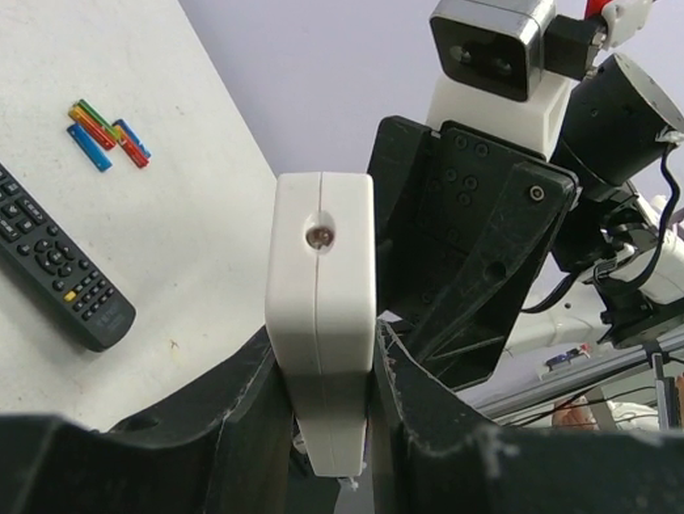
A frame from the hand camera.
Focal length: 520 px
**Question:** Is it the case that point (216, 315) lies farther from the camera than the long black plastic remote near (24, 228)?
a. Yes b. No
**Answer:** a

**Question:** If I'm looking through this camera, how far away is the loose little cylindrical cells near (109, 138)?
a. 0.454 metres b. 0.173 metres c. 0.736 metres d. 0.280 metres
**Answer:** a

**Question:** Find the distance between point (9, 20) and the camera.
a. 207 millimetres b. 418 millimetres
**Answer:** b

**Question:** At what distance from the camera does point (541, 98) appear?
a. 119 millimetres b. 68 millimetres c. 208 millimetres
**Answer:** c

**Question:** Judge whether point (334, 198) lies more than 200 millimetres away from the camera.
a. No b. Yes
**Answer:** a

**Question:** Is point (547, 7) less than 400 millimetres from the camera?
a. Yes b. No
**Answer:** a

